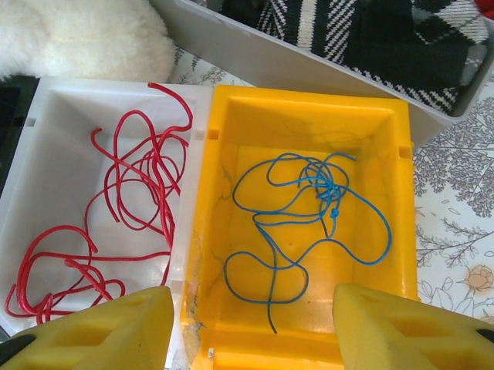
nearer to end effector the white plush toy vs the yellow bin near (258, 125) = yellow bin
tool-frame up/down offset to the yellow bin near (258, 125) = up 2.0 cm
